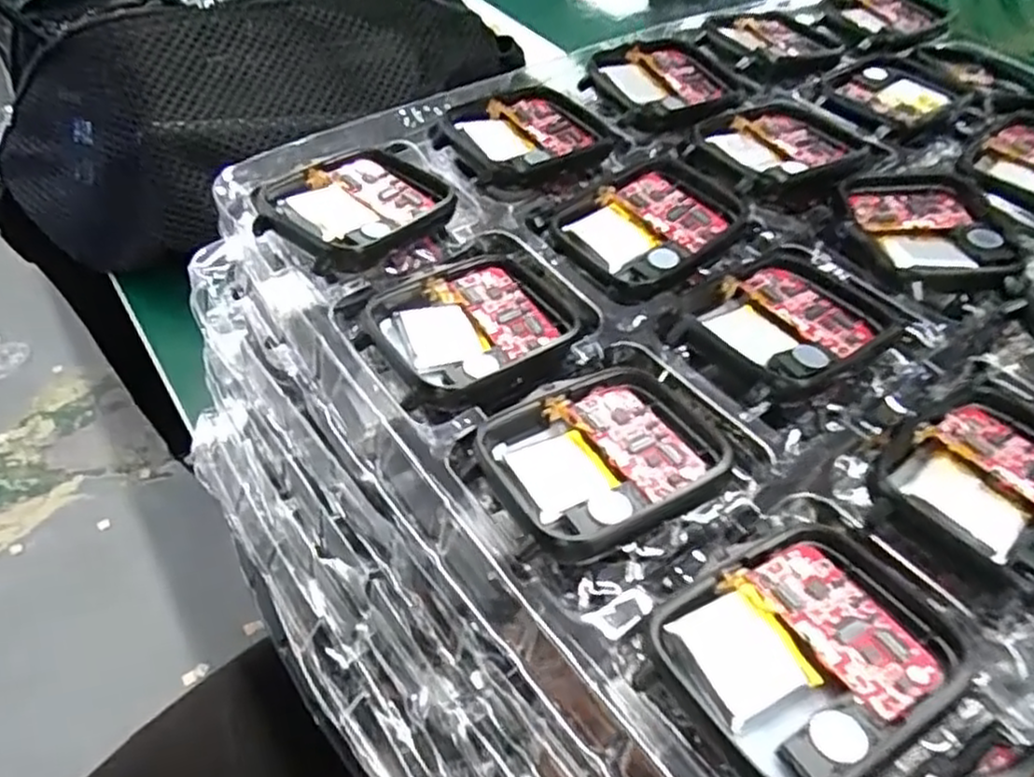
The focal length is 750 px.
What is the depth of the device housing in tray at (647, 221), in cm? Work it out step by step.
Endpoints: (580, 268), (716, 184)
True span ≈ 4.2 cm
Apparent span = √((716 − 580)² + (268 − 184)²) = 160 px
Depth = focal length × true span / apparent span = 750 × 4.2 / 160 = 19.7 cm
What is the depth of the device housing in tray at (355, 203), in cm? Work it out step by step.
Endpoints: (257, 234), (417, 167)
True span ≈ 4.6 cm
Apparent span = √((417 − 257)² + (234 − 167)²) = 173 px
Depth = focal length × true span / apparent span = 750 × 4.6 / 173 = 19.9 cm
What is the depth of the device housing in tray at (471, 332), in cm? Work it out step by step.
Endpoints: (359, 326), (582, 326)
True span ≈ 5.2 cm
Apparent span = 582 − 359 = 223 px
Depth = focal length × true span / apparent span = 750 × 5.2 / 223 = 17.5 cm
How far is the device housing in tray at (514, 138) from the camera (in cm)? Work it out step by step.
Endpoints: (458, 157), (602, 121)
True span ≈ 4.3 cm
Apparent span = √((602 − 458)² + (157 − 121)²) = 148 px
Depth = focal length × true span / apparent span = 750 × 4.3 / 148 = 21.8 cm
